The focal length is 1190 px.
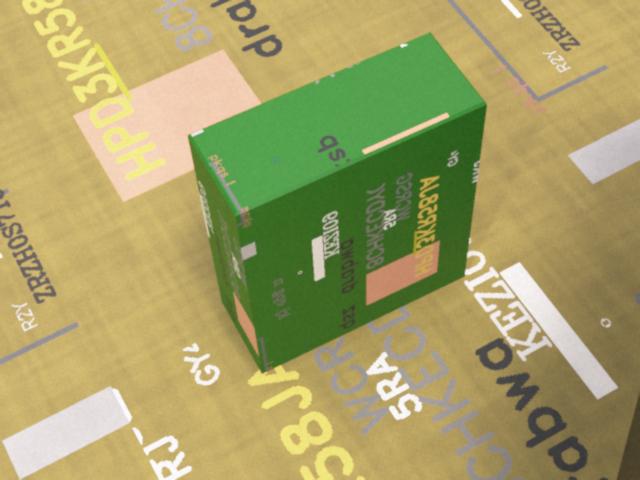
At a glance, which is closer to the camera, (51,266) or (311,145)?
(311,145)

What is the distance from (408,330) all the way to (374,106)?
0.093 meters

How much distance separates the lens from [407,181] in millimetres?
327

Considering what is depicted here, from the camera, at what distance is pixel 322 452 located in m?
0.360

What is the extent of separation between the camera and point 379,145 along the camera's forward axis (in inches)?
12.17

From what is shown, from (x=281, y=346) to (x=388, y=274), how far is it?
4.0cm

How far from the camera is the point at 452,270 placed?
0.383 meters

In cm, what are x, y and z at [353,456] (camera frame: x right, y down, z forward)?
(1.0, 6.6, 35.9)

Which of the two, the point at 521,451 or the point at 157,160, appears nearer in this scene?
the point at 521,451

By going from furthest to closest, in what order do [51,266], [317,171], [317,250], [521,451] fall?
1. [51,266]
2. [521,451]
3. [317,250]
4. [317,171]

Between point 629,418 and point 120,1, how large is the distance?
0.821ft

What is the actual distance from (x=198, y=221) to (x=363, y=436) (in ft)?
0.320

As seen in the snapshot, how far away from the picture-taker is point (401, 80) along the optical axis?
32.1 cm

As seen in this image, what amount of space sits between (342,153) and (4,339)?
144mm

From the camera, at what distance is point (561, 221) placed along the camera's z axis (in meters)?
0.402

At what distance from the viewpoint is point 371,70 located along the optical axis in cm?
32.3

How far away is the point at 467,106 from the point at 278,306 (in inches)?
3.19

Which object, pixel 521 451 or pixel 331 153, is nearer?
pixel 331 153

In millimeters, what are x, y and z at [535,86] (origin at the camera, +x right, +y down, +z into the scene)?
(79, -56, 435)

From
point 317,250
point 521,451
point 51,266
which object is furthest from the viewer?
point 51,266

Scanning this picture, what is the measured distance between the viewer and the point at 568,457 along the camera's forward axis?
0.356 m

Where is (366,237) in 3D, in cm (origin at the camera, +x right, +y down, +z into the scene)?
(1.3, -0.1, 34.0)

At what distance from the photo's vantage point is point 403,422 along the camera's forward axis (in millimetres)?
364
